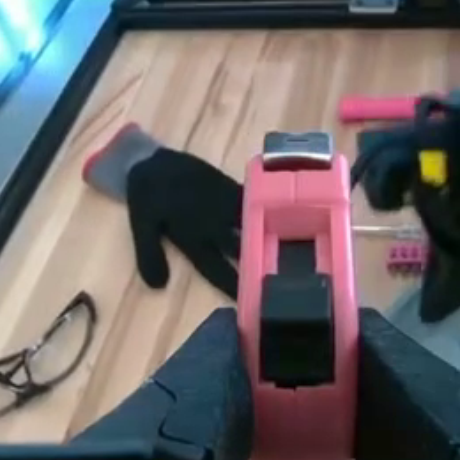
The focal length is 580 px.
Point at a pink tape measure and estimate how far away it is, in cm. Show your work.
Position in the image: (299, 329)
Opposite edges: (240, 318), (357, 313)
Size in pixels = √((357 - 240)² + (318 - 313)²) = 117 px
Actual size ≈ 1.9 cm
Depth = focal length · actual size / size in pixels = 580 · 1.9 / 117 = 9.4 cm
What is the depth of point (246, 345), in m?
0.09
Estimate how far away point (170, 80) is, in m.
0.66
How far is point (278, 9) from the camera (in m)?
0.67
